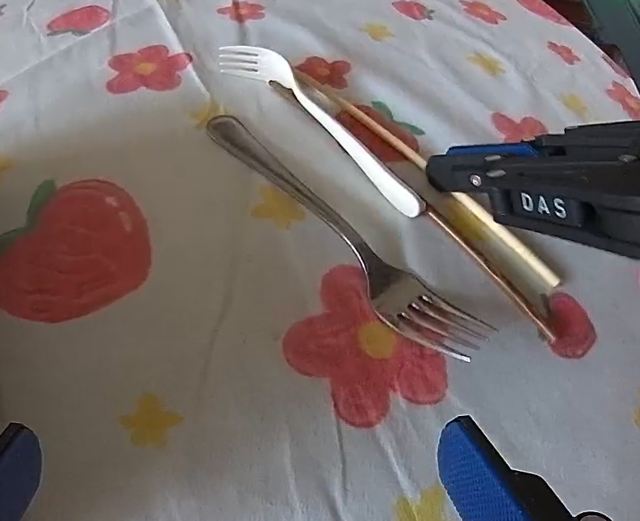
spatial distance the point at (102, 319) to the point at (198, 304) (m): 0.04
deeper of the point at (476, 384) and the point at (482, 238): point at (482, 238)
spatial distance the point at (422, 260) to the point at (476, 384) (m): 0.06
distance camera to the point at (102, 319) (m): 0.18
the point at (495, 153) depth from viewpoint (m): 0.22
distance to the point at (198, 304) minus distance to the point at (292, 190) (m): -0.04
